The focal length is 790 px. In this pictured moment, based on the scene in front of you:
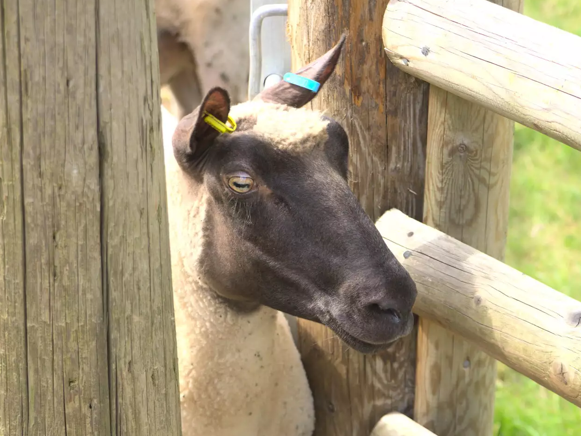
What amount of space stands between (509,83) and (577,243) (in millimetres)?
3402

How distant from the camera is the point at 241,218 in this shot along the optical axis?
232 cm

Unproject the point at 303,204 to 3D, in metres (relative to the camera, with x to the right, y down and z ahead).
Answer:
(0.04, -0.04, 2.25)

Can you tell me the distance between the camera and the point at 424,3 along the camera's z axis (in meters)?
2.40

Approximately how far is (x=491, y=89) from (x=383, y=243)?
536 millimetres

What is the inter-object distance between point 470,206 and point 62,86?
1.53m

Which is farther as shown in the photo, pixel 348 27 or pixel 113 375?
pixel 348 27

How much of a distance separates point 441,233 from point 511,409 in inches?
64.3

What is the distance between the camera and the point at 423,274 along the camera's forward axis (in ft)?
8.54

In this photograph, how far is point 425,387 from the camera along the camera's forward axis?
2839mm

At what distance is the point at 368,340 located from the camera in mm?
2233

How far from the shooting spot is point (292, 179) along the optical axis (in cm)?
227

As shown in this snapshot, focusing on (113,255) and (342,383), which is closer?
(113,255)

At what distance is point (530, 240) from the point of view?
5401 mm

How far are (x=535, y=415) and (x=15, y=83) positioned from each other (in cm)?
308

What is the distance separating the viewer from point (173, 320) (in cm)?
193

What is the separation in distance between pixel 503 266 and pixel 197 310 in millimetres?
1001

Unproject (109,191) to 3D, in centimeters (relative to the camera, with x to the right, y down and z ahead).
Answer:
(-39, -6, 168)

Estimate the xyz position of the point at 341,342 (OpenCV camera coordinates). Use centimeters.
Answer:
(18, 45, 284)

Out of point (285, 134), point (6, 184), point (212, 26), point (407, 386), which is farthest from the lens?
point (212, 26)

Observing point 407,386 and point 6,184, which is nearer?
point 6,184

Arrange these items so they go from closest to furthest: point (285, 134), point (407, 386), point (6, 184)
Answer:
point (6, 184)
point (285, 134)
point (407, 386)

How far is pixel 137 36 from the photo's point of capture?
5.37 feet
